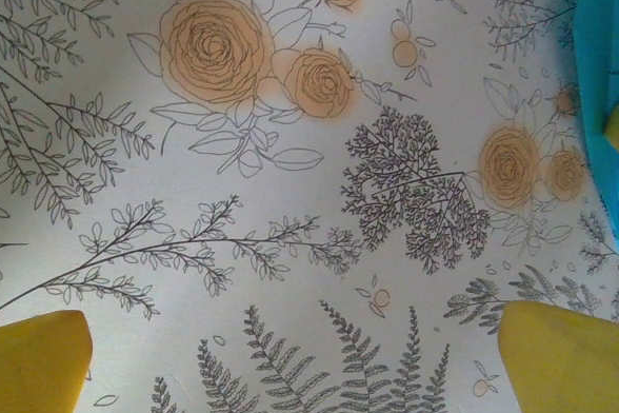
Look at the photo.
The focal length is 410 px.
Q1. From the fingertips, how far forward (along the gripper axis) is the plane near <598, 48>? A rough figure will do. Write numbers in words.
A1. fourteen centimetres

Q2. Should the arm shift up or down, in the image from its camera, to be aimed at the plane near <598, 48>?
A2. up

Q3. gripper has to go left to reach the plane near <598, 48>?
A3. no

